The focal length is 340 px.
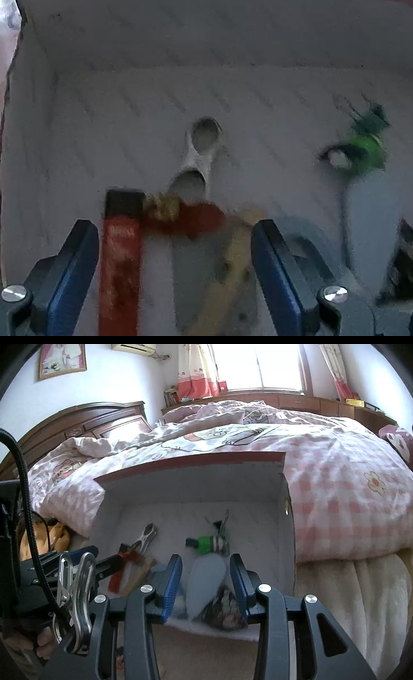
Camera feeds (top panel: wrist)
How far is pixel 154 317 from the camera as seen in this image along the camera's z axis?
164 mm

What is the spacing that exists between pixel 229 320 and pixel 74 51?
0.556 feet

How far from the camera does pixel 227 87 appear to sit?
0.207 m

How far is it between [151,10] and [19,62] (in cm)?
7.0

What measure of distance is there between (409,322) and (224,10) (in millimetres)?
156

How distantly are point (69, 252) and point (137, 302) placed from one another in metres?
0.077

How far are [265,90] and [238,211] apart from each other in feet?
0.261

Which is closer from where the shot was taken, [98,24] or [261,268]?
[261,268]

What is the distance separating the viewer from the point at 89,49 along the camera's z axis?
0.577 feet

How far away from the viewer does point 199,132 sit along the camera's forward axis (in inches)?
7.42

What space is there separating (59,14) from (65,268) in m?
0.122

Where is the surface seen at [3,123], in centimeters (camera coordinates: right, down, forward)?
(-8.7, -1.8, 12.8)

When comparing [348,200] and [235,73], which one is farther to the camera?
[235,73]

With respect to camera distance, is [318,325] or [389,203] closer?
[318,325]

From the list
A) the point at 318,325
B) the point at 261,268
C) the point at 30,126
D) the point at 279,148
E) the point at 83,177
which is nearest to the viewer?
the point at 318,325

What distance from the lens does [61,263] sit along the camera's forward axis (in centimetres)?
8.9

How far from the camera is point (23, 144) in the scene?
0.484 ft

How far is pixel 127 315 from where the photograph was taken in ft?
0.507

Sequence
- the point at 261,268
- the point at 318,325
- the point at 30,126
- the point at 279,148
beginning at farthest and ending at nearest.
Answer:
the point at 279,148
the point at 30,126
the point at 261,268
the point at 318,325

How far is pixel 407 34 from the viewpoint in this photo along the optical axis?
0.185m

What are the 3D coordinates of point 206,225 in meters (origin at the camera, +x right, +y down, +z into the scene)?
(0.000, 0.028, 0.168)

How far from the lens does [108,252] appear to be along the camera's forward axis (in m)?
0.161

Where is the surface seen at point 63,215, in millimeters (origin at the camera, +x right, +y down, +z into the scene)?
(-76, 27, 172)
